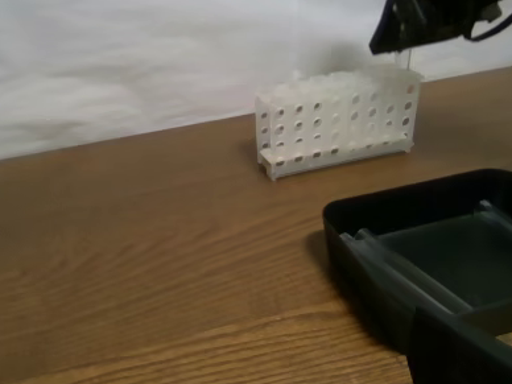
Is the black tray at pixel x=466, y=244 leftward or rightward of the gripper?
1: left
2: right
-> 2
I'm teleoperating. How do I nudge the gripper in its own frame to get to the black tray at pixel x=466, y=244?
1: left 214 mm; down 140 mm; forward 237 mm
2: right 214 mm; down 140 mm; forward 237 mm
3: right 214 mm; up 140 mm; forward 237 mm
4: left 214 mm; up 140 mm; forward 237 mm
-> 2
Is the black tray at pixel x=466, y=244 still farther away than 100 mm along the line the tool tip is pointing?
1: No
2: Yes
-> 2
